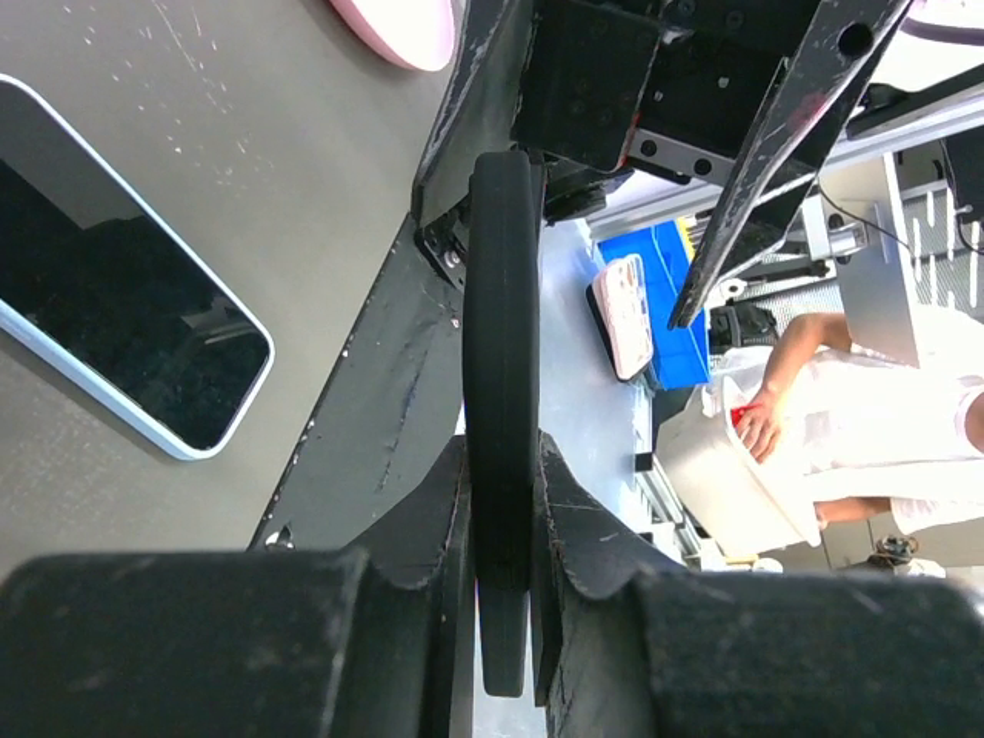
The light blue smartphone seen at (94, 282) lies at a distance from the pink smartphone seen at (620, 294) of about 0.658 meters.
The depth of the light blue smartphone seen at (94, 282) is 0.226 meters.
